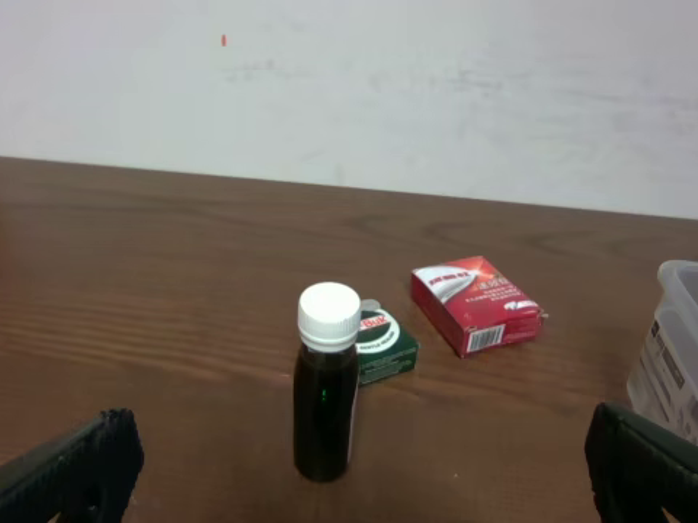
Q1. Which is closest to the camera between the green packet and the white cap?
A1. the white cap

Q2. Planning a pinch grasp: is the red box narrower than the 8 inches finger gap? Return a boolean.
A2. true

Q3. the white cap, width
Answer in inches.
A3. approx. 1.1 inches

